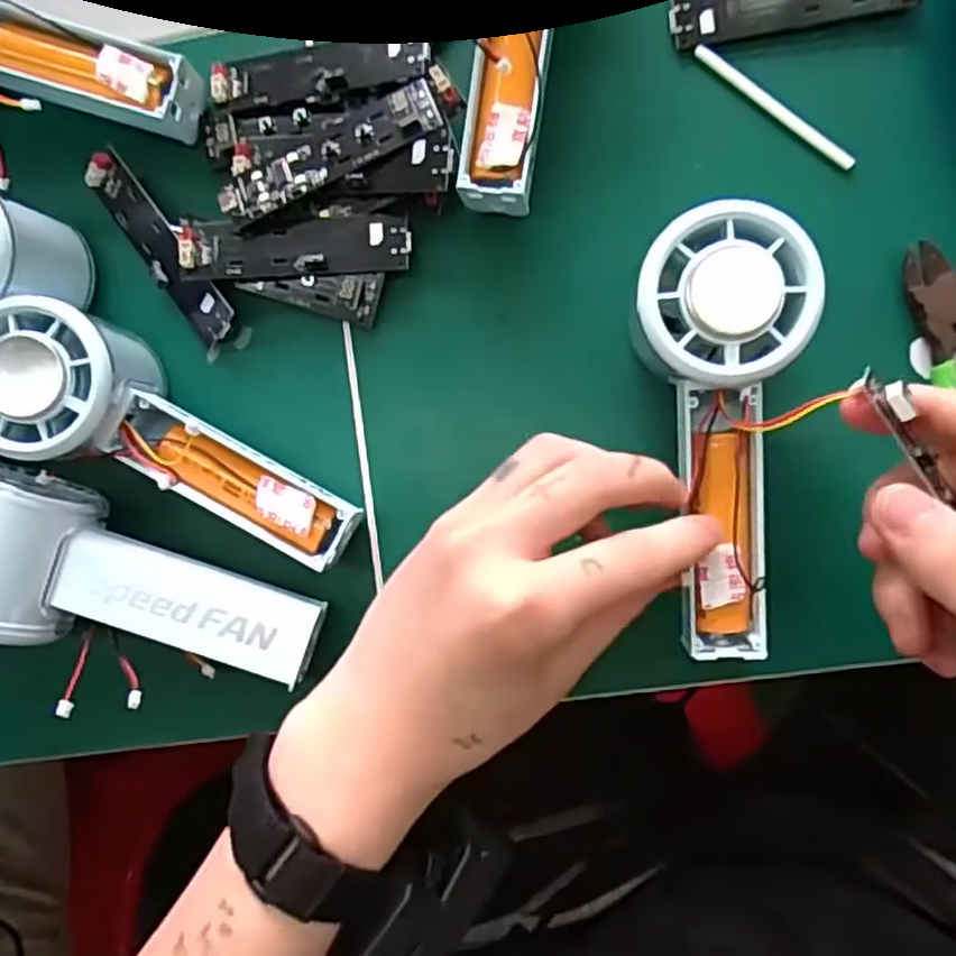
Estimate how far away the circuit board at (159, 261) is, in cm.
32.9
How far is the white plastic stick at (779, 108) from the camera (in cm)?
31.1
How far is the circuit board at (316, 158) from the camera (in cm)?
31.4
